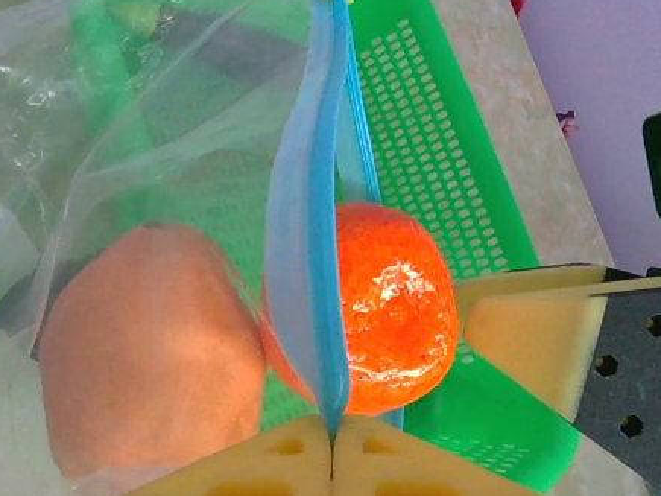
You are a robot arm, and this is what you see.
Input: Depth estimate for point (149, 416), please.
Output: 16.6 cm
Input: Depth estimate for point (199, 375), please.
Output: 16.6 cm
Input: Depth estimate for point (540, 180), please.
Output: 65.5 cm
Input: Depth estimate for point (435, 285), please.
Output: 16.9 cm
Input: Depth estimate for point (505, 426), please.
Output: 39.4 cm
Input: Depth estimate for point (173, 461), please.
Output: 16.4 cm
